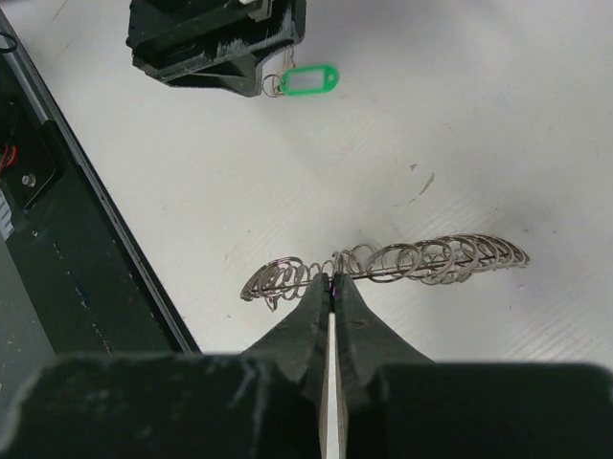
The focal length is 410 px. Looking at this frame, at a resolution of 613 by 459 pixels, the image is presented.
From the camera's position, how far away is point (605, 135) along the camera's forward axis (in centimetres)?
23.8

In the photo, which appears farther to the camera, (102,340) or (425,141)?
(102,340)

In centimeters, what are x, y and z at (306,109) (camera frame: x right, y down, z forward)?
(0.1, -9.4, 32.6)

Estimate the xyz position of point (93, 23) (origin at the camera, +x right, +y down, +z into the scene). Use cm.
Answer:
(-21.7, -21.1, 43.7)

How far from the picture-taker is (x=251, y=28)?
199mm

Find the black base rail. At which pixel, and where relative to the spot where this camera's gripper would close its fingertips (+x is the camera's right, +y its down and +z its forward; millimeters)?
(74, 240), offset (-242, -8, 281)

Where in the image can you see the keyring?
(429,258)

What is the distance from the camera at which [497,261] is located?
256 millimetres

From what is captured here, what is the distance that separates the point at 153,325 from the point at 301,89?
0.244 meters

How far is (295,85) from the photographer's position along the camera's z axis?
12.94 inches

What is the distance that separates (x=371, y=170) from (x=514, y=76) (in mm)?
114

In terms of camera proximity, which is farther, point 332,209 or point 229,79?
point 332,209

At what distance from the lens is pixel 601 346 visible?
0.762ft

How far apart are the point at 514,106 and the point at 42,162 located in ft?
1.484

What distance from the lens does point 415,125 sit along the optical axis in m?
0.289

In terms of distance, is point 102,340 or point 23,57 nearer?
point 102,340

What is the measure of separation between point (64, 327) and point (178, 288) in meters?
0.151

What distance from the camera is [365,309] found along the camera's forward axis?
10.7 centimetres

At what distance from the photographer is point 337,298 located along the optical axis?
117mm
